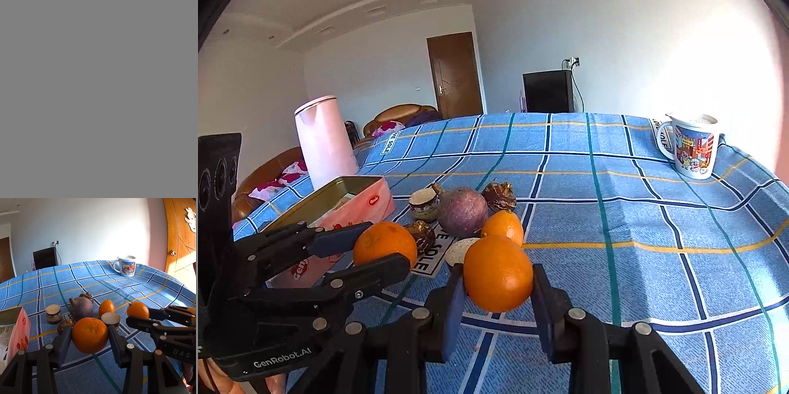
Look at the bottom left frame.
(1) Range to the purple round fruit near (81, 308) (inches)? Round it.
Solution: 7 inches
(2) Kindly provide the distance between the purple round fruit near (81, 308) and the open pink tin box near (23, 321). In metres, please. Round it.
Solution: 0.12 metres
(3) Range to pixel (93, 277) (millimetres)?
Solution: 430 millimetres
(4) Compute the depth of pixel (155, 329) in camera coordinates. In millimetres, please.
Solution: 95 millimetres
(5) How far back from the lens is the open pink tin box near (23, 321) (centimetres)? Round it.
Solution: 14 centimetres
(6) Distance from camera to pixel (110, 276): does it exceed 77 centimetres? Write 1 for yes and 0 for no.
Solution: 0
